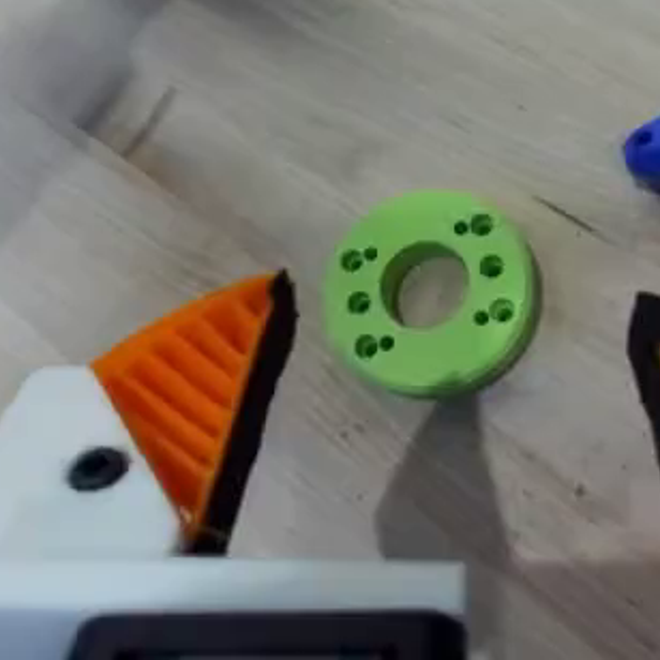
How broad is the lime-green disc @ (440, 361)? 89 mm
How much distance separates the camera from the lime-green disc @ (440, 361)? 310 mm
